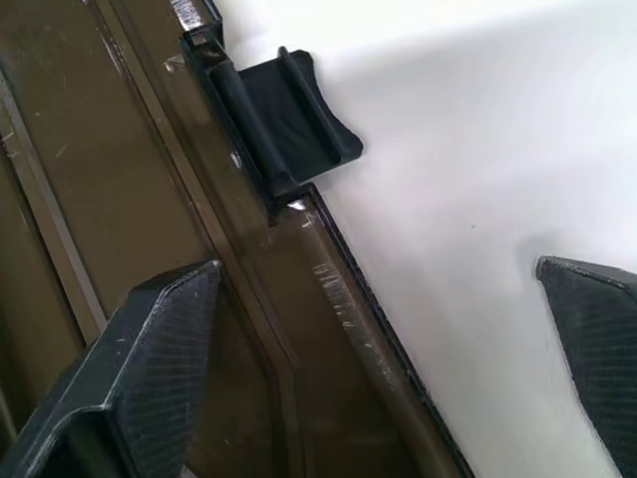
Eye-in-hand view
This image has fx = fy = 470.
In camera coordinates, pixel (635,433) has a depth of 71 mm.
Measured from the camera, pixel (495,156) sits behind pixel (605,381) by 40 mm.
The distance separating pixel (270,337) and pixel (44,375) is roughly 45 mm.
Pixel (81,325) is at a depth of 93 mm.
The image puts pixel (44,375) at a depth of 89 mm.
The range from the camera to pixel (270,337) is 98 mm.
